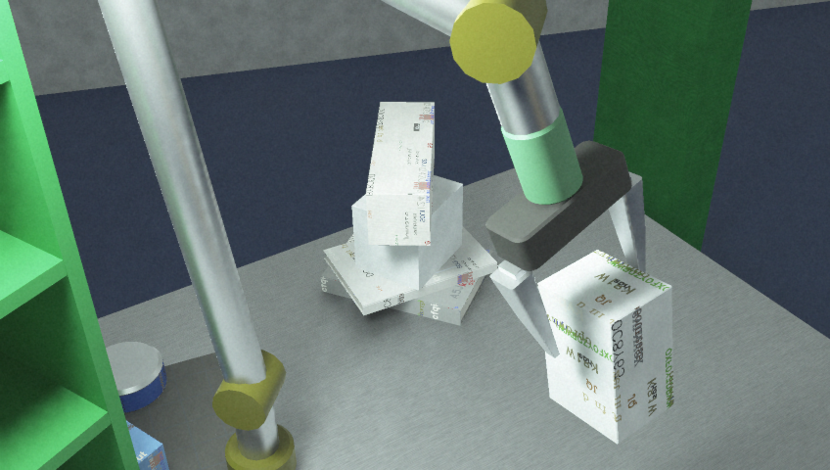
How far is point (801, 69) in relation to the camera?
10.589 feet

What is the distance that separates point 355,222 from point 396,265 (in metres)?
0.071

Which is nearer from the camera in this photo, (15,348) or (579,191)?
(579,191)

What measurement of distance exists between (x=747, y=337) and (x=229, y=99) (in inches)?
91.42

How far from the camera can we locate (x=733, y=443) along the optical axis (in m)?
0.964

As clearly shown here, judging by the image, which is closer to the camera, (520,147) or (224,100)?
(520,147)

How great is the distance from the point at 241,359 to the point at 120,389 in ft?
0.746

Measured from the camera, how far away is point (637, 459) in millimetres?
948

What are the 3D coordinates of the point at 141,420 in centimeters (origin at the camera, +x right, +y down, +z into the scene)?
(-29.4, 19.9, 99.9)

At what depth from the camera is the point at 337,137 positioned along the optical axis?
2.888m

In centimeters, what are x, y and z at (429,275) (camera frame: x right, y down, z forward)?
(1.7, 4.9, 112.6)

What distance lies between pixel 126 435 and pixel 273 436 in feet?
0.497

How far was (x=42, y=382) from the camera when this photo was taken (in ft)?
2.638

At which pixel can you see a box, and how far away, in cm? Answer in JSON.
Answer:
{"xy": [610, 344], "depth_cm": 69.0}

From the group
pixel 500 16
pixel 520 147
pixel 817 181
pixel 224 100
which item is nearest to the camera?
pixel 500 16

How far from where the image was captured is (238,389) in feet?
2.765

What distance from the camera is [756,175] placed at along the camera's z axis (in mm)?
2674

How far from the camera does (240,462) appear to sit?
0.905 metres
